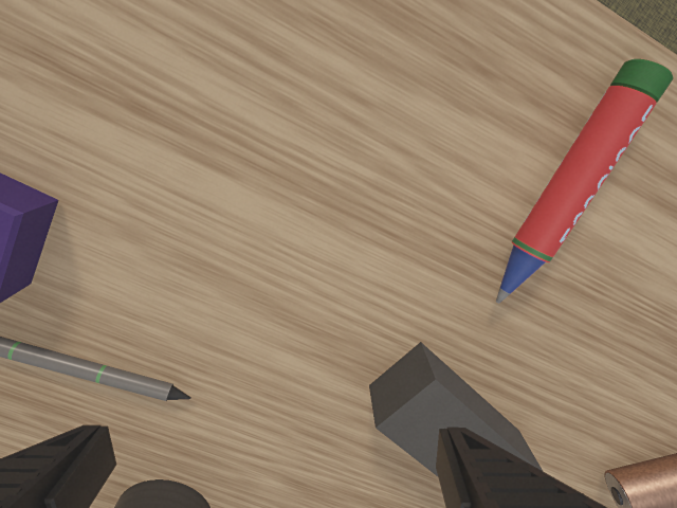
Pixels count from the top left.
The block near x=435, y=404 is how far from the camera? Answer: roughly 0.152 metres
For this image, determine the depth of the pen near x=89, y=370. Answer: roughly 0.164 metres
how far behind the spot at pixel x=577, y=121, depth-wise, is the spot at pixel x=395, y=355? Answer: roughly 0.030 metres
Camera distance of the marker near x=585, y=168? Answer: roughly 0.134 metres
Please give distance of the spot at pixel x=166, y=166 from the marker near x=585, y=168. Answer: roughly 0.139 metres
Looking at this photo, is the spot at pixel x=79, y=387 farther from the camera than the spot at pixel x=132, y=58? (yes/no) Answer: yes
